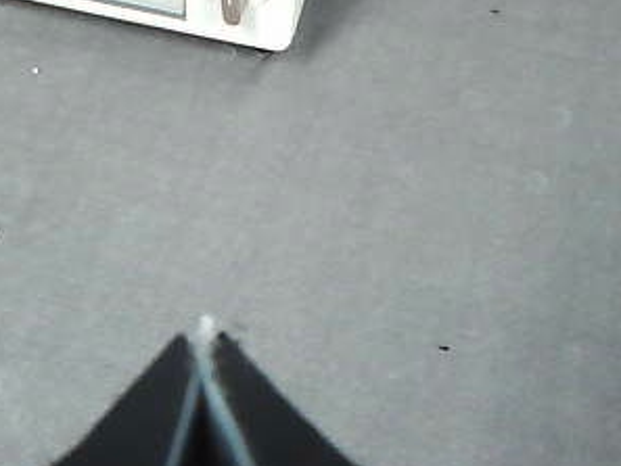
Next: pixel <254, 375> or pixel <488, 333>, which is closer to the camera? pixel <254, 375>
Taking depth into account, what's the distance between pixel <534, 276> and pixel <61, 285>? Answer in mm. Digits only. 256
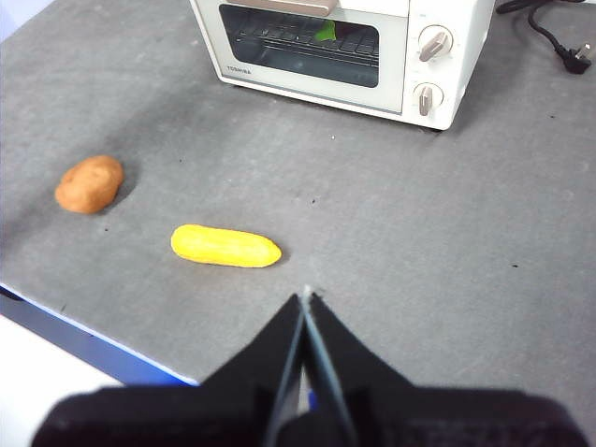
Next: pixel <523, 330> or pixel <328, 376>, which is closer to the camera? pixel <328, 376>
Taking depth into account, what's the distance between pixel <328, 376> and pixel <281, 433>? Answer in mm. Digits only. 18
